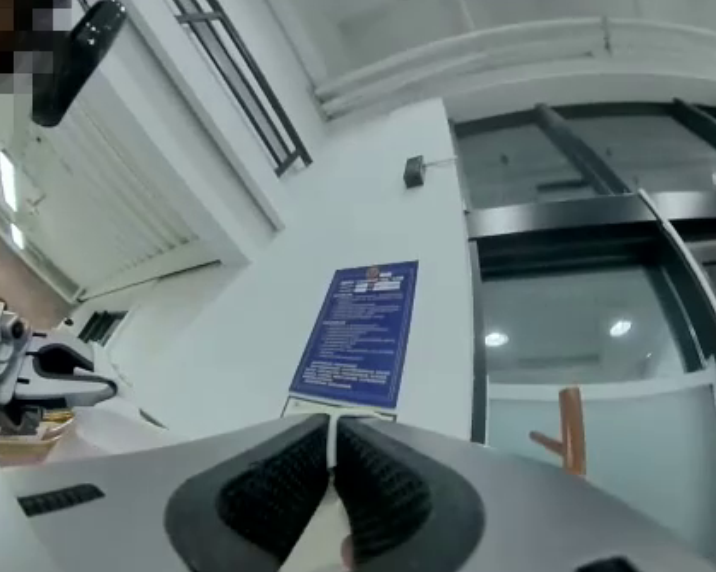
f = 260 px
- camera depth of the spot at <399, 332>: 0.7 metres
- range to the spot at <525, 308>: 1.0 metres
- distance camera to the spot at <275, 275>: 1.1 metres
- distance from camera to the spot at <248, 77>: 1.6 metres
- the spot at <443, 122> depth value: 1.7 metres
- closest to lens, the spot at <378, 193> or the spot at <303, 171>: The spot at <378, 193>
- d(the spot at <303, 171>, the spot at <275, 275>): 1.4 metres
